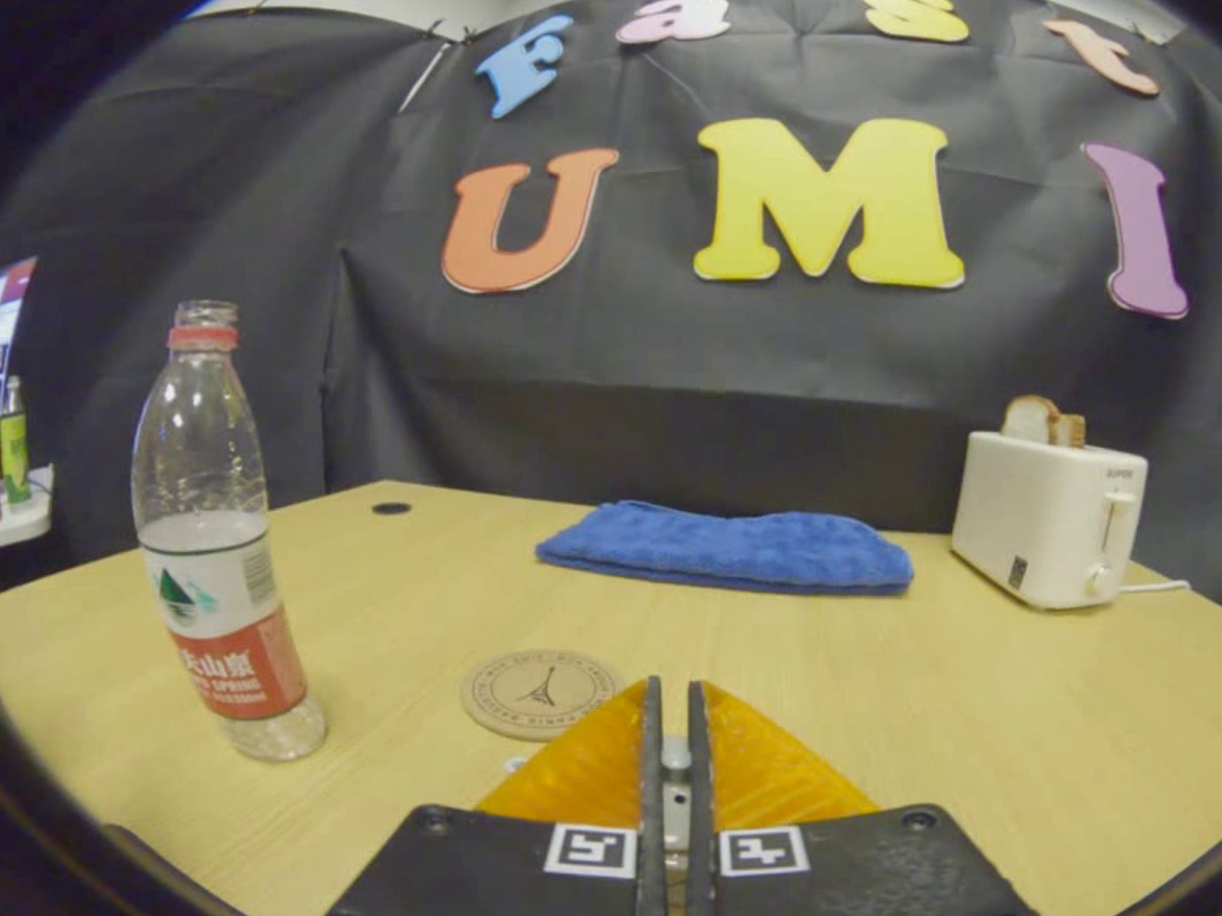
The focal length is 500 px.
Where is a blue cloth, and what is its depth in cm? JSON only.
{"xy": [782, 551], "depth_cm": 47.8}
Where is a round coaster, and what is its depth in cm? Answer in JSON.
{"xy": [530, 692], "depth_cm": 24.5}
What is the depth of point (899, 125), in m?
0.51
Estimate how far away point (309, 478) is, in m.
0.76
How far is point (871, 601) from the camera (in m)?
0.41
